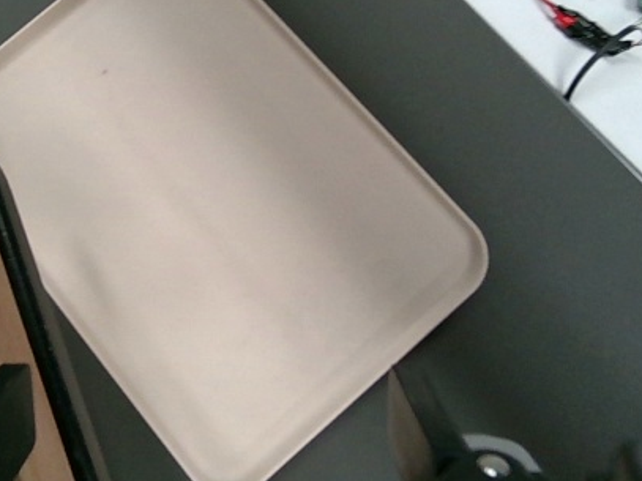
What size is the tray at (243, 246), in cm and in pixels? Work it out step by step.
Actual size: about 38.8 cm
Edges: (35, 20), (365, 389)
Size in the image = sqrt((365 - 35)^2 + (389 - 20)^2) = 495 px
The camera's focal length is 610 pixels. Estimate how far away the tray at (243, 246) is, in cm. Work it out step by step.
Distance from the camera = focal length * actual size / size in the image = 610 * 38.8 / 495 = 47.8 cm
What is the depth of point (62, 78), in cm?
49.5
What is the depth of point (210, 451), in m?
0.433
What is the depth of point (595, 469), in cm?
41.7
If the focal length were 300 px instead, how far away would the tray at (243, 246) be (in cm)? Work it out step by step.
Distance from the camera = focal length * actual size / size in the image = 300 * 38.8 / 495 = 23.5 cm
